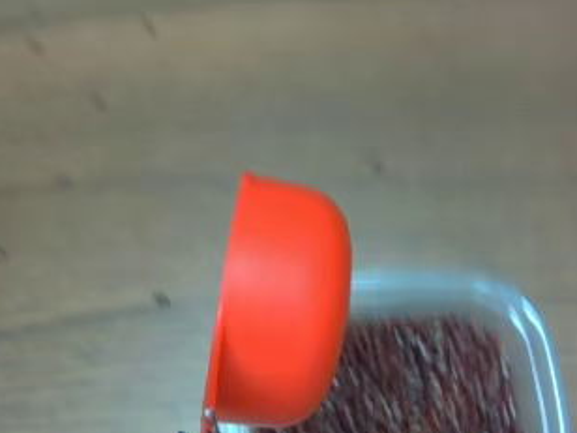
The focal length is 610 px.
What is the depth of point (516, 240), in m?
0.379
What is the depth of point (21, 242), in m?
0.437
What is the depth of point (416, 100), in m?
0.427
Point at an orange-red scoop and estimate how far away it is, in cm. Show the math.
Position in the image: (276, 297)
Edges: (267, 426), (300, 186)
Apparent span = √((300 − 267)² + (426 − 186)²) = 242 px
True span ≈ 5.5 cm
Distance = focal length × true span ÷ apparent span = 610 × 5.5 ÷ 242 = 13.9 cm
